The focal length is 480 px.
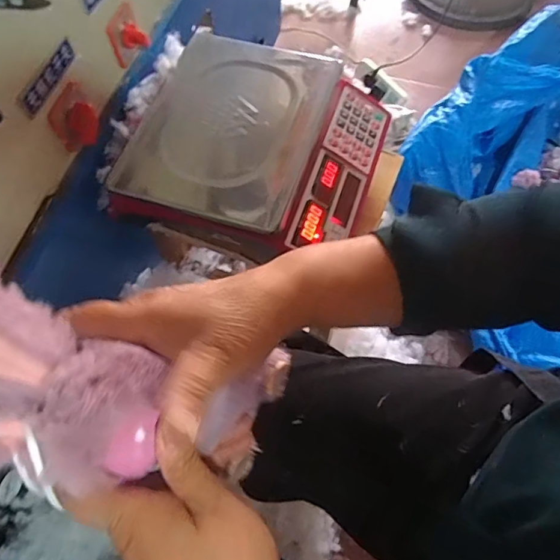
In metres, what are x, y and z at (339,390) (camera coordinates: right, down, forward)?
(0.057, 0.106, 0.453)

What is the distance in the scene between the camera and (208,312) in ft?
0.82

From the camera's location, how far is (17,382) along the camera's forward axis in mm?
232

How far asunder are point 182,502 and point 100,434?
0.05 m

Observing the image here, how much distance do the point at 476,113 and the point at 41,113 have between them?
1.05 m

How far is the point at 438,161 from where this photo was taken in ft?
3.55

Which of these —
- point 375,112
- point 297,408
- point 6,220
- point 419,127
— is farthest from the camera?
point 419,127

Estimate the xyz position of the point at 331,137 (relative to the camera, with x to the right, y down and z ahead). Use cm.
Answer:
(7.2, -19.4, 65.2)

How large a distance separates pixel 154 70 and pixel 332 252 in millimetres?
508

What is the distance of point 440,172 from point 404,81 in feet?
1.48

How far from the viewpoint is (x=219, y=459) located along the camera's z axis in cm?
29.9

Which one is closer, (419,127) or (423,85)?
(419,127)

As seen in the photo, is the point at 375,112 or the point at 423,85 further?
the point at 423,85

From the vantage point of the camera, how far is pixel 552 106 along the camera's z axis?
1291 millimetres

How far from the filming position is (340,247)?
29.9cm

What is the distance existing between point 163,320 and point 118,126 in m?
0.45

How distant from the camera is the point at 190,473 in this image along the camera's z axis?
0.795ft

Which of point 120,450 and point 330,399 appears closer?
point 120,450

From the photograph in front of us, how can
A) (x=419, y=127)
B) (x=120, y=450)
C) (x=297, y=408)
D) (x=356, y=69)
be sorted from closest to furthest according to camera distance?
(x=120, y=450), (x=297, y=408), (x=419, y=127), (x=356, y=69)

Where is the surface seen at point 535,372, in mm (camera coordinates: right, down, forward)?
(255, 92, 469)

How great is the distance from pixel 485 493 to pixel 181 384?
0.17 m

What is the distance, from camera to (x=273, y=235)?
0.56m

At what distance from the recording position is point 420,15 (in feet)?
4.98
